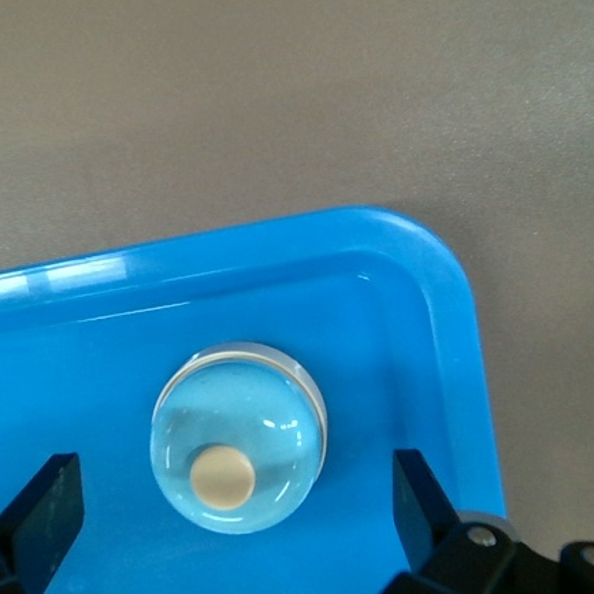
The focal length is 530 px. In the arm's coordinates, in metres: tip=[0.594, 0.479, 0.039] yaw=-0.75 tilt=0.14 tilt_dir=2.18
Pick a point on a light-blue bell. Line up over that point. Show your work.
Light-blue bell: at (240, 437)
Where the gripper would land: (236, 460)
Gap right in the picture: about 0.001 m
Gap up in the picture: about 0.006 m
Picture right, in the arm's axes = (cos(yaw), sin(yaw)) = (cos(-0.75), sin(-0.75)) = (0.732, -0.682)
Picture up, in the arm's axes = (-sin(yaw), cos(yaw)) = (0.682, 0.732)
Move = gap right * picture right + gap up * picture up = 0.001 * (0.732, -0.682) + 0.006 * (0.682, 0.732) = (0.005, 0.004) m
New position = tip + move = (0.594, 0.479) + (0.005, 0.004) = (0.599, 0.483) m
Distance to move = sqrt(0.005^2 + 0.004^2) = 0.006 m
Lined up already (within 0.02 m)? 0.006 < 0.02, so yes
